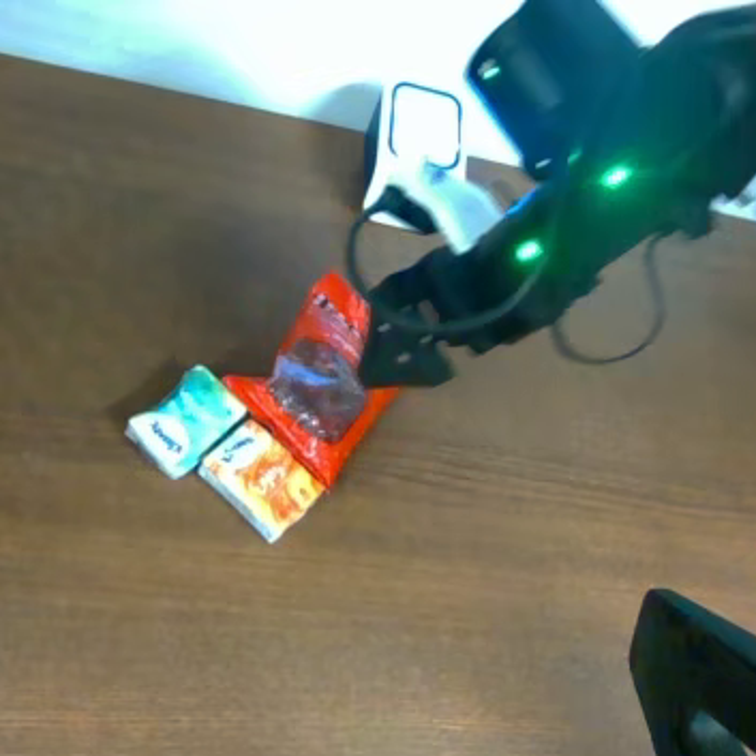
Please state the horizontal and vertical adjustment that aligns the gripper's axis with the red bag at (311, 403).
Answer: 10 millimetres to the right; 168 millimetres down
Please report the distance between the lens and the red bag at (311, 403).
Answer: 520 millimetres
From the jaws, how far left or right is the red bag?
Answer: 10 millimetres to the right
